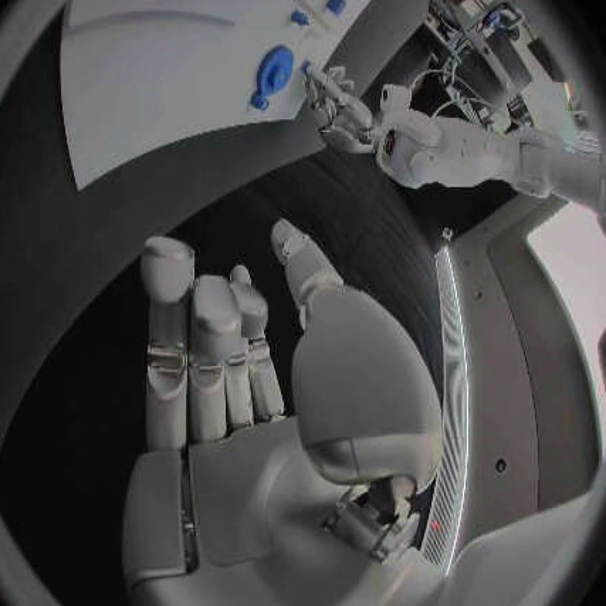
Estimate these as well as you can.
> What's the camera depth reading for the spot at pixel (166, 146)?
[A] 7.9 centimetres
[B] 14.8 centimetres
[B]
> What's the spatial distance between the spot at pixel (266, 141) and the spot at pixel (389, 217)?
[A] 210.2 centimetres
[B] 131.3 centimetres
[A]
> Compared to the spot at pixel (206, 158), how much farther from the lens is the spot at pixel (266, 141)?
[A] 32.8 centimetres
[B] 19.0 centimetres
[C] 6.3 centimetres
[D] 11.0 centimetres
[D]
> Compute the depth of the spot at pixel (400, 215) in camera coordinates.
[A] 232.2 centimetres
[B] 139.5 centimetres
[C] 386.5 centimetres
[A]
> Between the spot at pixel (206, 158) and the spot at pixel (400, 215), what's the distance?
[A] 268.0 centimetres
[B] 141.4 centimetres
[A]
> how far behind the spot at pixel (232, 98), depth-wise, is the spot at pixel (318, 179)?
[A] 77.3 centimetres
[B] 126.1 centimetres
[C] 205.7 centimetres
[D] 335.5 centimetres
[B]
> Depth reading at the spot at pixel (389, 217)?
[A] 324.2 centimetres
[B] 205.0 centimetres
[B]
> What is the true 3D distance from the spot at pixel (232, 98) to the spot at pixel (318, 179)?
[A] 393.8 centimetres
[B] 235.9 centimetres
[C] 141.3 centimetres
[C]
